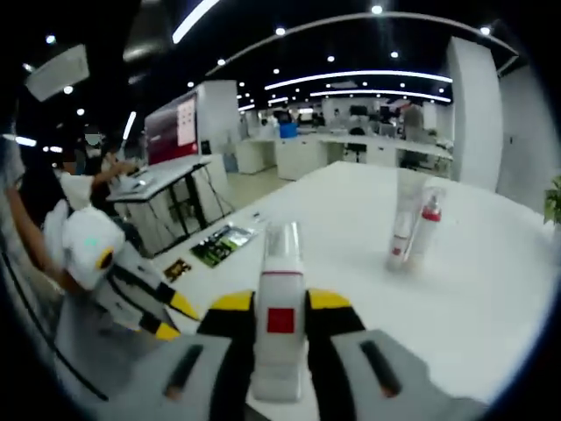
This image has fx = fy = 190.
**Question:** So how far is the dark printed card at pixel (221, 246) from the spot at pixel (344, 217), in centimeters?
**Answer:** Best guess: 34 cm.

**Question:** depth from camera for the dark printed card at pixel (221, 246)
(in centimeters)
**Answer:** Depth: 43 cm.

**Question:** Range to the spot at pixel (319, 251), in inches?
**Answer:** The spot at pixel (319, 251) sits about 15 in away.

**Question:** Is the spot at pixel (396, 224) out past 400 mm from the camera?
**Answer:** No

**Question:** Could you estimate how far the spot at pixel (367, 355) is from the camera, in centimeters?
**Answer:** Its depth is about 5 cm.

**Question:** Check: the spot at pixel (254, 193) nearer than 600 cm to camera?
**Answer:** Yes

